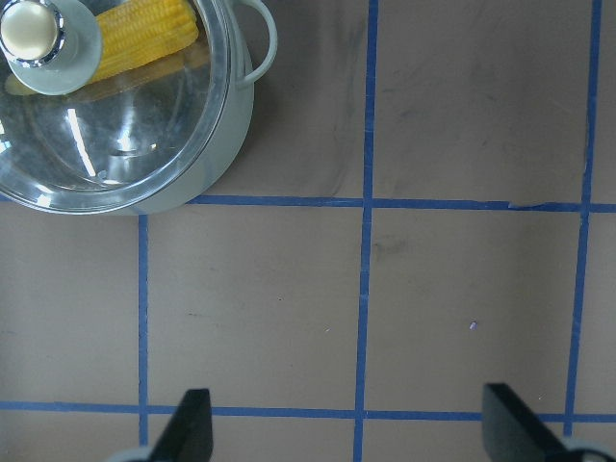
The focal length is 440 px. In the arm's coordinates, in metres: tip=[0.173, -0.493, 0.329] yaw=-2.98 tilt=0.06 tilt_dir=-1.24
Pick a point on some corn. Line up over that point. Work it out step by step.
Corn: at (141, 31)
Where the gripper would land: (325, 275)
Error right in the image: about -0.154 m
Error up in the image: about 0.225 m
Image right, in the arm's axes = (cos(yaw), sin(yaw)) = (cos(-2.98), sin(-2.98)) = (-0.987, -0.161)
Image up, in the arm's axes = (-sin(yaw), cos(yaw)) = (0.161, -0.987)
Move = error right * image right + error up * image up = -0.154 * (-0.987, -0.161) + 0.225 * (0.161, -0.987) = (0.188, -0.197) m
Target = tip + move = (0.173, -0.493) + (0.188, -0.197) = (0.361, -0.690) m
Length of the move = sqrt(0.188^2 + (-0.197)^2) = 0.272 m
Lined up before moving (within 0.02 m)? 0.272 >= 0.02, so no
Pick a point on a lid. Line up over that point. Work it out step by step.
Lid: at (92, 149)
Where the gripper would land: (325, 275)
Error right in the image: about -0.217 m
Error up in the image: about 0.132 m
Image right, in the arm's axes = (cos(yaw), sin(yaw)) = (cos(-2.98), sin(-2.98)) = (-0.987, -0.161)
Image up, in the arm's axes = (-sin(yaw), cos(yaw)) = (0.161, -0.987)
Move = error right * image right + error up * image up = -0.217 * (-0.987, -0.161) + 0.132 * (0.161, -0.987) = (0.235, -0.095) m
Target = tip + move = (0.173, -0.493) + (0.235, -0.095) = (0.408, -0.588) m
Length of the move = sqrt(0.235^2 + (-0.095)^2) = 0.253 m
Lined up before moving (within 0.02 m)? 0.253 >= 0.02, so no
